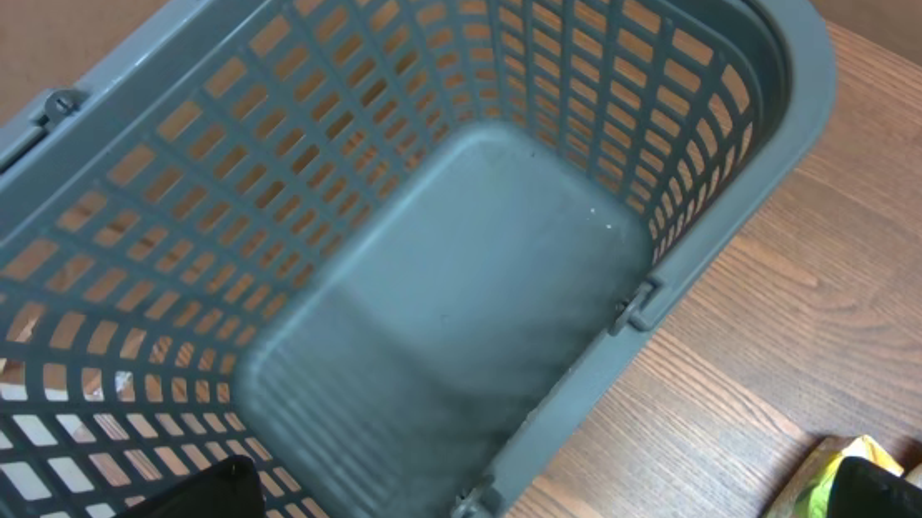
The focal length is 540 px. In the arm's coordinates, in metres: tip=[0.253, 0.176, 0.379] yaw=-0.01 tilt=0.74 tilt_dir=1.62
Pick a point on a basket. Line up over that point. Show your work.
Basket: pixel (375, 205)
Going straight down, the gripper lands at: (546, 471)
Error right in the picture: about -0.166 m
Error up in the picture: about 0.223 m
Picture right, in the arm's axes = (cos(yaw), sin(yaw)) = (cos(-0.01), sin(-0.01)) = (1.000, -0.010)
Picture up, in the arm's axes = (-sin(yaw), cos(yaw)) = (0.010, 1.000)
Move = error right * picture right + error up * picture up = -0.166 * (1.000, -0.010) + 0.223 * (0.010, 1.000) = (-0.164, 0.225) m
Goal = tip + move = (0.253, 0.176) + (-0.164, 0.225) = (0.089, 0.401) m
Distance to move = sqrt((-0.164)^2 + 0.225^2) = 0.278 m
Lined up to begin with (within 0.02 m)? 0.278 >= 0.02, so no
